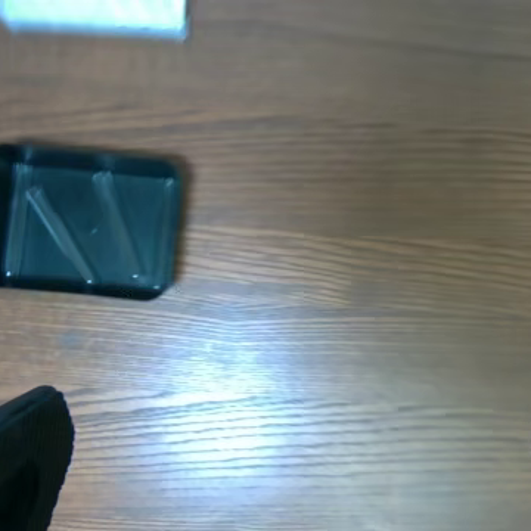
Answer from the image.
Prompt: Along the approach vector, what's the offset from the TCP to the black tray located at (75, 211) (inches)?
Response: 14.3 inches ahead.

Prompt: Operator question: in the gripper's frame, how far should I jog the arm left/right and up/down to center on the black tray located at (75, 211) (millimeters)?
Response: Go 227 millimeters left and 98 millimeters down.

